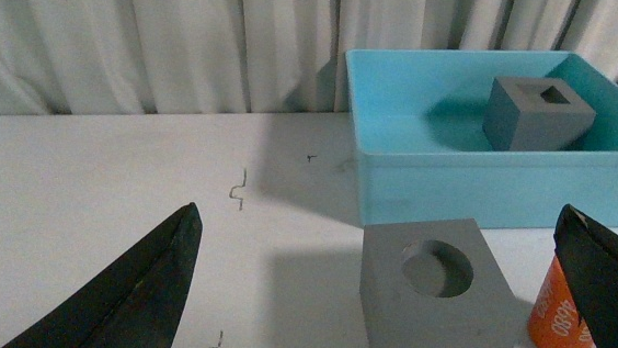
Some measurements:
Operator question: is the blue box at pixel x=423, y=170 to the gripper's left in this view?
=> no
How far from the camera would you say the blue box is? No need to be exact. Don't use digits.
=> thirty-nine centimetres
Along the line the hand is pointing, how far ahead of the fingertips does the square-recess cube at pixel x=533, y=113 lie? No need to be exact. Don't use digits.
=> thirty-four centimetres
